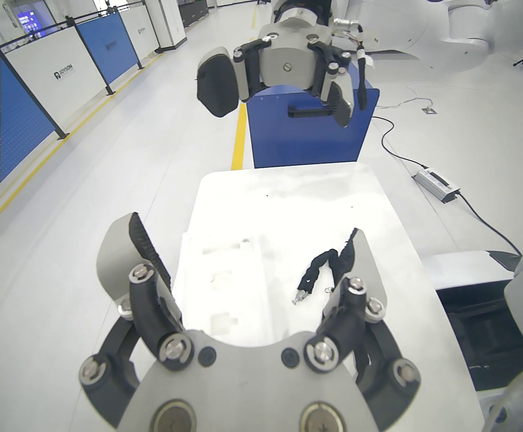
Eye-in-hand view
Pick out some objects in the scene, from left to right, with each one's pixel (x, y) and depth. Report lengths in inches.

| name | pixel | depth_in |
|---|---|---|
| white partition panel | [57, 68] | 96.9 |
| blue partition panel | [106, 38] | 125.0 |
| white partition panel | [137, 21] | 153.2 |
| black cable with connector | [362, 94] | 9.1 |
| silver power adapter | [445, 191] | 47.3 |

